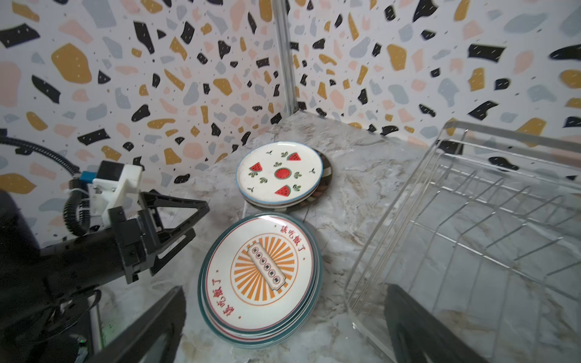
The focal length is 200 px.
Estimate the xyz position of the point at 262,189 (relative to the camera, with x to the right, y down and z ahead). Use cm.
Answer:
(-5.3, 1.9, 45.3)

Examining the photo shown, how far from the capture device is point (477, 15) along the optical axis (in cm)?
36.4

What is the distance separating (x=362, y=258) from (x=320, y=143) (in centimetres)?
34.4

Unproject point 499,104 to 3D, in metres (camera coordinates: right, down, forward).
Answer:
(0.424, -0.140, 0.403)

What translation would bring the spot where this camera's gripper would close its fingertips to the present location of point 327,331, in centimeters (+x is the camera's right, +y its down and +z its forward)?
(5.8, 14.5, 18.8)

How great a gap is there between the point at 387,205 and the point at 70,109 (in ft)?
2.255

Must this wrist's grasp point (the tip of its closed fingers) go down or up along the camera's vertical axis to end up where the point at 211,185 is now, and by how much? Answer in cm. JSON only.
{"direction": "up", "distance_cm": 3.9}

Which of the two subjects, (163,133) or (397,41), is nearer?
(397,41)

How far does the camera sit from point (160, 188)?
612mm

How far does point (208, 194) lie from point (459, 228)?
1.744ft

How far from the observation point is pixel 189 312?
0.329 m

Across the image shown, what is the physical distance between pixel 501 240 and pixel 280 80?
0.712 meters

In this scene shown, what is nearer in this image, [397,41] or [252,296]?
[252,296]

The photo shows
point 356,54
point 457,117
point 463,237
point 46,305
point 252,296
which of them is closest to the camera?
point 46,305

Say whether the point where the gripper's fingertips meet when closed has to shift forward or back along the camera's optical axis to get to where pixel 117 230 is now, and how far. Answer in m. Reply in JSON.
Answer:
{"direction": "forward", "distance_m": 0.127}

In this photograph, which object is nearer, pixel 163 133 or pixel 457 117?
pixel 457 117

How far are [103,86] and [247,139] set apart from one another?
1.327ft

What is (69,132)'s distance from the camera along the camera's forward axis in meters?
0.438

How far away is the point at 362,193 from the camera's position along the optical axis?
44.5 centimetres

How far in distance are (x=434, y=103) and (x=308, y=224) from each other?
402 millimetres

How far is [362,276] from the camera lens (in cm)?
32.6

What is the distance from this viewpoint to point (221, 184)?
1.787ft

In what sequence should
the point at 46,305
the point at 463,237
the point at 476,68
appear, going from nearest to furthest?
the point at 46,305, the point at 463,237, the point at 476,68

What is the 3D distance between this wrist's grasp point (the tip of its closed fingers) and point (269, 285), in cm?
24.0

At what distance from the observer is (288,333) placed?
262 mm

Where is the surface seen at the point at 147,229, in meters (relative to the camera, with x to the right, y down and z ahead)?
(-0.156, 0.051, 0.228)

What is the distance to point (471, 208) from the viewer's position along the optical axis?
1.244 ft
